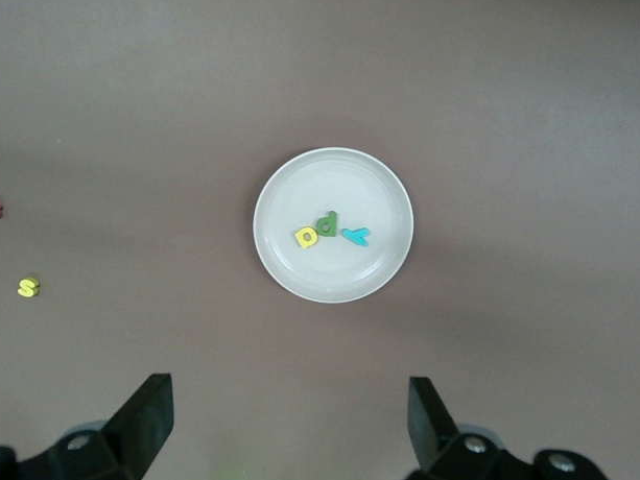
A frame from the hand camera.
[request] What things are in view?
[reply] Plate, colored letters, black gripper parts, table
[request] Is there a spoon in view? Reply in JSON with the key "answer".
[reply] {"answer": "no"}
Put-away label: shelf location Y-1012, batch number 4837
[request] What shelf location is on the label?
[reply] The shelf location on the label is Y-1012.
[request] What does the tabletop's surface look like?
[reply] Plain, smooth and greyish brown
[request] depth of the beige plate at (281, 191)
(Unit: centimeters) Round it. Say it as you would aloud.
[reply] Fifty centimetres.
